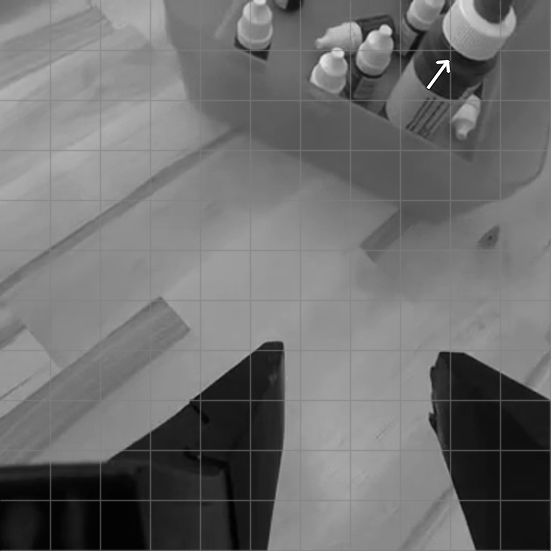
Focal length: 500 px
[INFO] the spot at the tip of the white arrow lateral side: right
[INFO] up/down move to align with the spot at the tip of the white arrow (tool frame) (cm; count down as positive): -7.2
